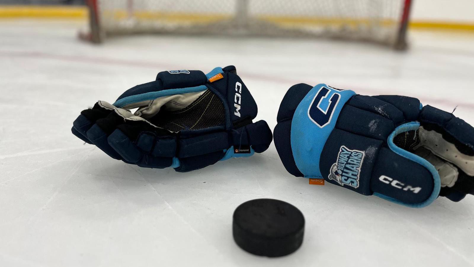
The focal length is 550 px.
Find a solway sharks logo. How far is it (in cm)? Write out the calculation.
Location: (347, 167)
Edges: (341, 185), (354, 149)
Apparent size = √((354 - 341)² + (185 - 149)²) = 38 px
Physical size ≈ 4.9 cm
Depth = focal length · physical size / apparent size = 550 · 4.9 / 38 = 70.9 cm
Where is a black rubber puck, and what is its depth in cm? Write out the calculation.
Location: (268, 227)
Edges: (232, 223), (303, 232)
Apparent size = √((303 - 232)² + (232 - 223)²) = 72 px
Physical size ≈ 8.1 cm
Depth = focal length · physical size / apparent size = 550 · 8.1 / 72 = 61.9 cm
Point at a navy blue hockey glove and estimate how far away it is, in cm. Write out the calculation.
Location: (179, 121)
Edges: (72, 128), (264, 121)
Apparent size = √((264 - 72)² + (128 - 121)²) = 192 px
Physical size ≈ 28.7 cm
Depth = focal length · physical size / apparent size = 550 · 28.7 / 192 = 82.2 cm
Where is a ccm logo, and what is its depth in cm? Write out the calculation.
Location: (399, 184)
Edges: (379, 177), (419, 191)
Apparent size = √((419 - 379)² + (191 - 177)²) = 42 px
Physical size ≈ 5.3 cm
Depth = focal length · physical size / apparent size = 550 · 5.3 / 42 = 69.4 cm
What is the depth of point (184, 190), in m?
0.757
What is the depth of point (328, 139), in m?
0.734
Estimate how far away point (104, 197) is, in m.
0.734
